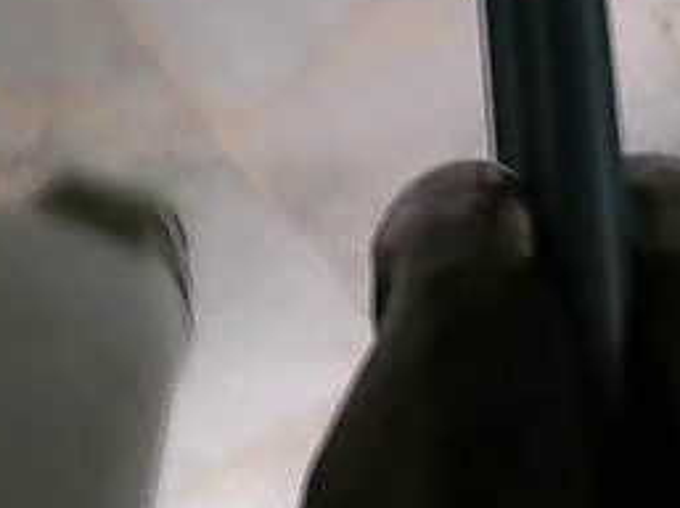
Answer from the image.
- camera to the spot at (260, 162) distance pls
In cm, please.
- The spot at (260, 162) sits about 62.2 centimeters away.
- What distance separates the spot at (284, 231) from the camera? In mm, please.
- Depth: 630 millimeters.
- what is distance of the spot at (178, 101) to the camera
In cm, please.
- That's 61.3 centimeters.
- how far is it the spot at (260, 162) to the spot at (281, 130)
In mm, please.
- Estimated: 22 millimeters.
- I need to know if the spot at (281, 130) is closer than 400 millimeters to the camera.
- No
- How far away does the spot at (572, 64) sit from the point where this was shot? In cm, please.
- The camera is 7.5 centimeters from the spot at (572, 64).
